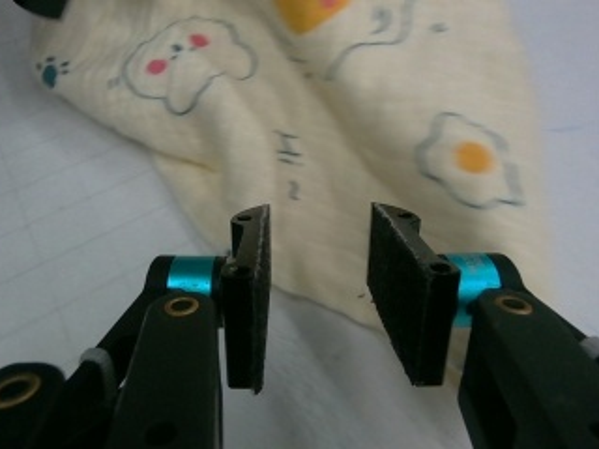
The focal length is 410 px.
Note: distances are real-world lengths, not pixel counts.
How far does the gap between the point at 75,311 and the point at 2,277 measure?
1.24 inches

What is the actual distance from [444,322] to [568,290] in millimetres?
110

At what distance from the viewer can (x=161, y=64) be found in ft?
0.545

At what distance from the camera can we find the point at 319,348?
13.6 centimetres

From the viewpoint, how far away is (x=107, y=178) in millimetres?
165

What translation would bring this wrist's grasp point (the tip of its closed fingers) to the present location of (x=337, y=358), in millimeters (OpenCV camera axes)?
(10, 38, 22)

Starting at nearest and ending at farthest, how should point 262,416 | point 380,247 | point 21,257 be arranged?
point 380,247, point 262,416, point 21,257

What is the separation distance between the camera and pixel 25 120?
7.03 inches

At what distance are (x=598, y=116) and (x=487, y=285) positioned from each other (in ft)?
0.591

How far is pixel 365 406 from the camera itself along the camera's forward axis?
0.419 feet

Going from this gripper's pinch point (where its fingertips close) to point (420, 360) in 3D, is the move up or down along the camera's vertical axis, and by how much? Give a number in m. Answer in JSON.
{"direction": "down", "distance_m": 0.018}

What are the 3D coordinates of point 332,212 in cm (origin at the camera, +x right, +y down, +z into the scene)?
(1.3, -0.5, 16.0)

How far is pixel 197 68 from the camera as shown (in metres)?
0.164

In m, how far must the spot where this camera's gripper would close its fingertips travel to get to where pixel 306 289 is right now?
0.037

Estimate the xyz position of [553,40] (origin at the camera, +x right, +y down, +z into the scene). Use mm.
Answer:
(142, -104, 234)

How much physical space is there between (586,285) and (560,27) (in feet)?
0.549

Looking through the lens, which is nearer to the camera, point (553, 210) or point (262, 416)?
point (262, 416)

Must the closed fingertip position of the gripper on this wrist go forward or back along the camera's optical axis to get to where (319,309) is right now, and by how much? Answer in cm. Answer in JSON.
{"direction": "forward", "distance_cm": 3.0}

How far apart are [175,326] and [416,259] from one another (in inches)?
1.74

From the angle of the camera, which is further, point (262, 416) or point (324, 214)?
point (324, 214)

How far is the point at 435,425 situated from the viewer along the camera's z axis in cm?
12.7

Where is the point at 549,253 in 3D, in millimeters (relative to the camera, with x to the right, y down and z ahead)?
(96, 11, 161)

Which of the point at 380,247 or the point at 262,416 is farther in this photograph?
the point at 262,416

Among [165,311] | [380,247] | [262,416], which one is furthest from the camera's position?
[262,416]

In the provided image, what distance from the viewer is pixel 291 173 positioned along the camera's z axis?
16.4 cm

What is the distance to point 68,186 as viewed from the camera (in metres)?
0.162

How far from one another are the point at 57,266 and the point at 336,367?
0.105 m
